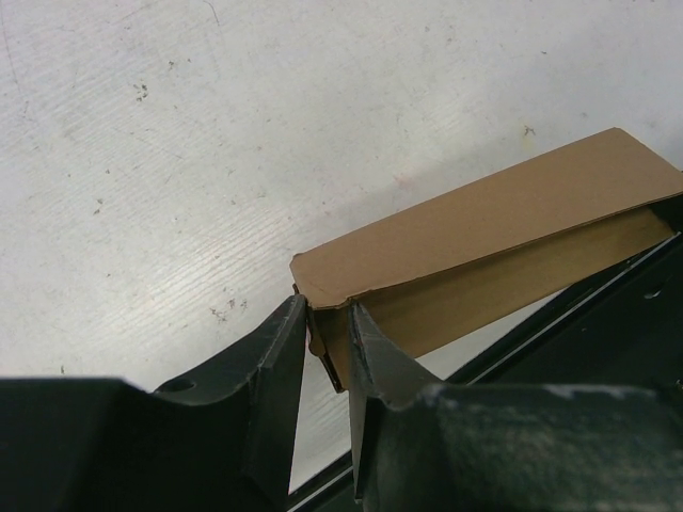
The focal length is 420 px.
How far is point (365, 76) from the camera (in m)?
0.29
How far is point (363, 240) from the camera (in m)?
0.19
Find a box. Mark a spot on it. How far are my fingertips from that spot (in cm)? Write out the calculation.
Where the fingertips would meet: at (325, 309), depth ≈ 14.9 cm
Box: at (463, 258), depth ≈ 16.9 cm
Forward = object depth - fingertip depth = 16.9 - 14.9 = 2.0 cm
Right of the fingertips ≈ 5.5 cm
Down from the fingertips ≈ -1.8 cm
Total distance = sqrt(forward^2 + right^2 + down^2) = sqrt(2.0^2 + 5.5^2 + (-1.8)^2) = 6.1 cm
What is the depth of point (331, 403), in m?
0.27
